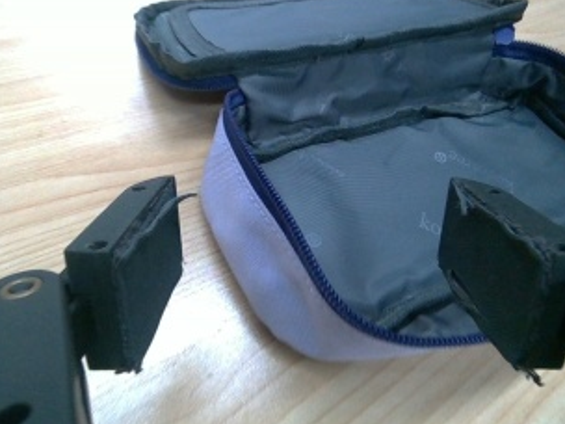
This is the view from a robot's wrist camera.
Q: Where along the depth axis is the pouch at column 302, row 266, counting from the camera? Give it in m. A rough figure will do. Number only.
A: 0.12
